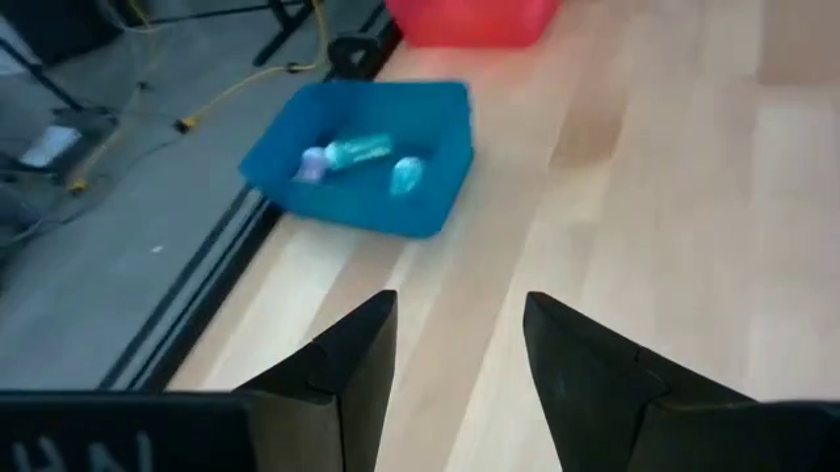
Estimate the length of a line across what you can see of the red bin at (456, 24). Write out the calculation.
Physical span ≈ 18.1 cm
Opposite edges: (398, 23), (546, 23)
Span in the image = 546 − 398 = 148 px
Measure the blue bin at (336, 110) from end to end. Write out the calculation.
Physical span ≈ 20.3 cm
Opposite edges: (246, 157), (471, 160)
Span in the image = √((471 − 246)² + (160 − 157)²) = 225 px
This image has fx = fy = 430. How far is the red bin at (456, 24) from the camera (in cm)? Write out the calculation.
Depth = focal length × physical span ÷ span in the image = 430 × 18.1 ÷ 148 = 52.6 cm
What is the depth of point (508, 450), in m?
0.245
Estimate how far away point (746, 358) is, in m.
0.236
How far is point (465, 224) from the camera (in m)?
0.352
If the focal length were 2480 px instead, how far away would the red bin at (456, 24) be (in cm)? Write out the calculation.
Depth = focal length × physical span ÷ span in the image = 2480 × 18.1 ÷ 148 = 303.3 cm
